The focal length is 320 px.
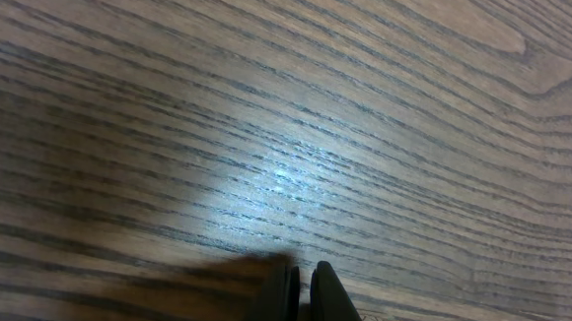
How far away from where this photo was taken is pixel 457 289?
125mm

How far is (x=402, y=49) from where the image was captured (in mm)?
124

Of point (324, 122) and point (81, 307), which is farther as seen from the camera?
point (324, 122)

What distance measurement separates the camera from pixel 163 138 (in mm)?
96

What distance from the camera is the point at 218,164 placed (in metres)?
0.100

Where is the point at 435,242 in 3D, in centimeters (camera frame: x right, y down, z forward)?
(5.9, 3.2, 12.3)

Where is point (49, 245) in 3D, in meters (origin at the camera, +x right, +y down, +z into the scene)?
(-0.063, 0.023, 0.085)

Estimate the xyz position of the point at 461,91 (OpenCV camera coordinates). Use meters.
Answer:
(0.073, -0.029, 0.132)

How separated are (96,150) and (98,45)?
0.030m

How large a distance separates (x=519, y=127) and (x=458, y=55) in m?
0.045

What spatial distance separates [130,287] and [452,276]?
116mm

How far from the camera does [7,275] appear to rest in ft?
0.270

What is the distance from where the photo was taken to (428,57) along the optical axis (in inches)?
5.03

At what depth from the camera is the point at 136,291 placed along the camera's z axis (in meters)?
0.091

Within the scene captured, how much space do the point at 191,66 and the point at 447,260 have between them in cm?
11.8

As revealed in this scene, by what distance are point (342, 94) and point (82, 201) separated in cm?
8.8

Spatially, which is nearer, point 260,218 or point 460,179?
point 260,218

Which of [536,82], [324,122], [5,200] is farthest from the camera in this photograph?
[536,82]

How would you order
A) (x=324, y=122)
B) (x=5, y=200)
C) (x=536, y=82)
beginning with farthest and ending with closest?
(x=536, y=82) > (x=324, y=122) > (x=5, y=200)

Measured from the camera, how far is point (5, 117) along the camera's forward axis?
0.084 m

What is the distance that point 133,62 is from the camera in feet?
0.309

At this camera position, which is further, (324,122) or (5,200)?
(324,122)

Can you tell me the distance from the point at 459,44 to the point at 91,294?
0.159 m
